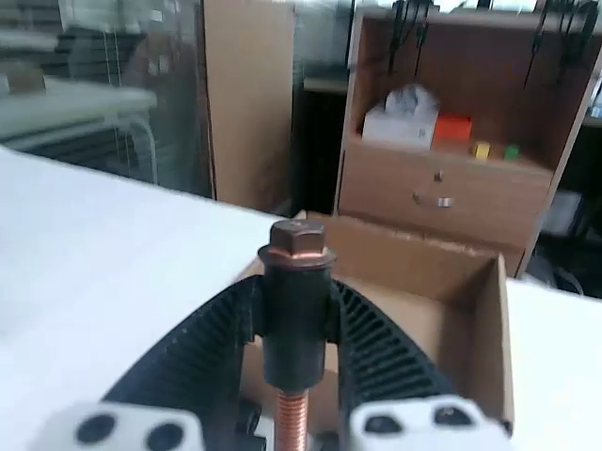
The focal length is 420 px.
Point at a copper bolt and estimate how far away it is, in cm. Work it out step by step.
Pixel: (292, 411)
Edges: (275, 420), (305, 421)
Apparent size = √((305 − 275)² + (421 − 420)²) = 30 px
True size ≈ 1.0 cm
Depth = focal length × true size ÷ apparent size = 420 × 1.0 ÷ 30 = 14.0 cm
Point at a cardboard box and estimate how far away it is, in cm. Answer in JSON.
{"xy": [442, 290], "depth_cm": 36.5}
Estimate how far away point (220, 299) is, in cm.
11.8
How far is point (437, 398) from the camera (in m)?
0.082
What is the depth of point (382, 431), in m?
0.074
